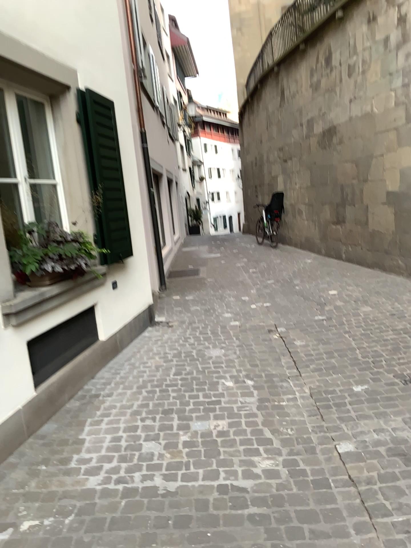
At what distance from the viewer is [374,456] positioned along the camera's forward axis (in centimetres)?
250

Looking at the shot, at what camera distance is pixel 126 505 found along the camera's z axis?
7.32ft

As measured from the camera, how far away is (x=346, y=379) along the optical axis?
348 centimetres

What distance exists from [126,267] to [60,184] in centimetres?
150

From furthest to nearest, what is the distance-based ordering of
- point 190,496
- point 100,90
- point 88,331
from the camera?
1. point 100,90
2. point 88,331
3. point 190,496

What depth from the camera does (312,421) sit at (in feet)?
9.56

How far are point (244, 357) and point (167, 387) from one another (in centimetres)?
87

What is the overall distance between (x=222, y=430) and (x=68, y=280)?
1.53 metres

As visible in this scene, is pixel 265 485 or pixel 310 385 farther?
pixel 310 385

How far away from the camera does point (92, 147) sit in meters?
4.03

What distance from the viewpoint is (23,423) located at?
114 inches

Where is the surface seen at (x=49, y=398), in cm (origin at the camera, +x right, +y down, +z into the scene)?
(-111, 89, 323)

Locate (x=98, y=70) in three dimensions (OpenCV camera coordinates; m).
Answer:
(-1.05, -1.96, 4.43)

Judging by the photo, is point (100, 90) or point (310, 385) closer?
point (310, 385)

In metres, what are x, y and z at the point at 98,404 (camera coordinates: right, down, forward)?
(-0.78, 0.95, 3.30)

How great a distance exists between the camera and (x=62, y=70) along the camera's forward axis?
3.61 meters

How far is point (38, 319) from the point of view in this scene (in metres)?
3.15

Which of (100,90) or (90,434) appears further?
(100,90)

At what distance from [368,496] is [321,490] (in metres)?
0.22

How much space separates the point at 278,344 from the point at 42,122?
2871mm

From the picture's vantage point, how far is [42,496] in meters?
2.33

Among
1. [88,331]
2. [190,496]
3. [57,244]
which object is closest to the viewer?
[190,496]

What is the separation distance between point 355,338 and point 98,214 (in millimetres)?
2639
